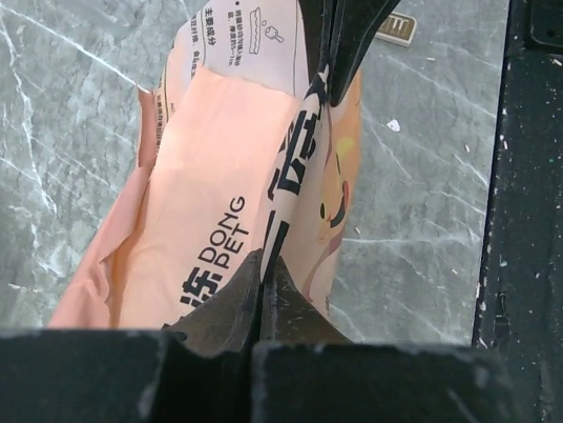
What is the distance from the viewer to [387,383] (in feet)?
0.105

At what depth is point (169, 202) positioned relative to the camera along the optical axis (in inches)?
6.69

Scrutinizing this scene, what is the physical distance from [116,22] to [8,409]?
0.369 m

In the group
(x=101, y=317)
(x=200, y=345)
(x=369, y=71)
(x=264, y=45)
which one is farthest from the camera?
(x=369, y=71)

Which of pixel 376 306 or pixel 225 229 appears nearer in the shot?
pixel 225 229

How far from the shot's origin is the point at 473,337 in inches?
10.30

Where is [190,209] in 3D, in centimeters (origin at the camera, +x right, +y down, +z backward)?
(-3.7, -0.1, -16.7)

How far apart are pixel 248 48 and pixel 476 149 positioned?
0.191m

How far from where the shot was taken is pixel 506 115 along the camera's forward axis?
0.298 metres

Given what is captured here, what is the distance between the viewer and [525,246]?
0.273 metres

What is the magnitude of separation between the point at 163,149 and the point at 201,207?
33 mm

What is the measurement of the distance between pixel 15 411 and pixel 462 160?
12.03 inches

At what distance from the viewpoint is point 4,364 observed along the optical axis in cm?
3.3

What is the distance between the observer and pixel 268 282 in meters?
0.114

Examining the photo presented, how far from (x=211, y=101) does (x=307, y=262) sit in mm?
84

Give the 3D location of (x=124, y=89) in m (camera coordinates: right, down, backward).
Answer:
(-0.123, -0.095, -0.322)

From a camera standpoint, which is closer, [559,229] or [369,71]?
[559,229]

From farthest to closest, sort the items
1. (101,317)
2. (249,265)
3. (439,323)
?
(439,323) > (101,317) > (249,265)

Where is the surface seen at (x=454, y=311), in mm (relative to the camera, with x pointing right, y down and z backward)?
(113, 66, -267)

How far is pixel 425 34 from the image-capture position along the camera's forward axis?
320 mm

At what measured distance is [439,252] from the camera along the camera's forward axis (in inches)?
10.90

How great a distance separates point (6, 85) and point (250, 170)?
0.275m

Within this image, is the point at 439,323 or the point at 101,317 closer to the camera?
the point at 101,317
